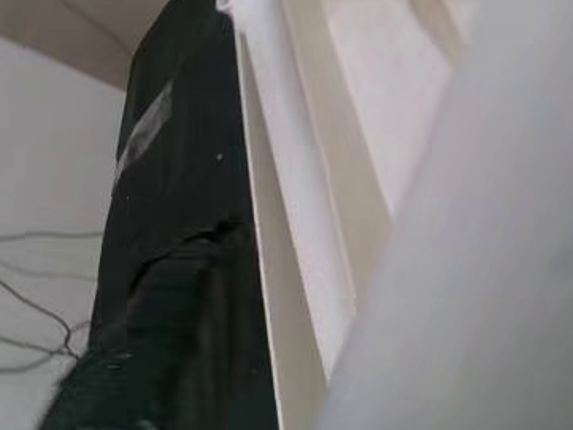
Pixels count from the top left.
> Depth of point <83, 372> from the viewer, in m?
Approx. 0.074 m.
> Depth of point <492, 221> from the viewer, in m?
Approx. 0.066 m.
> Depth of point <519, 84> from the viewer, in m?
Approx. 0.069 m.
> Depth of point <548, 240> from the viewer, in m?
Approx. 0.062 m.
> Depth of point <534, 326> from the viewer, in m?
Approx. 0.061 m.
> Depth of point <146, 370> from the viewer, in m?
Approx. 0.070 m.
